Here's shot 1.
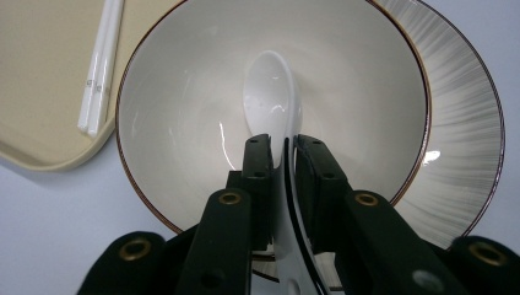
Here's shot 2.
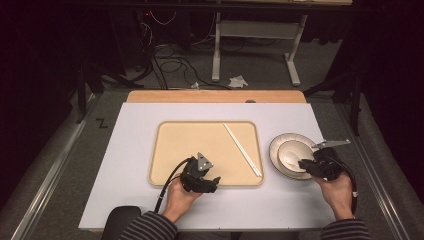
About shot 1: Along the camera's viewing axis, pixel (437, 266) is 5.0 cm out.
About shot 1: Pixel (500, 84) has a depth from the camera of 20.1 cm.
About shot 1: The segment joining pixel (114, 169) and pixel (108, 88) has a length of 6.6 cm.
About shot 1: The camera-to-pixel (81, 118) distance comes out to 20.2 cm.
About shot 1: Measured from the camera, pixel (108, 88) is 21.1 cm away.
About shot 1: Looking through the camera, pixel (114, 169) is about 19.7 cm away.
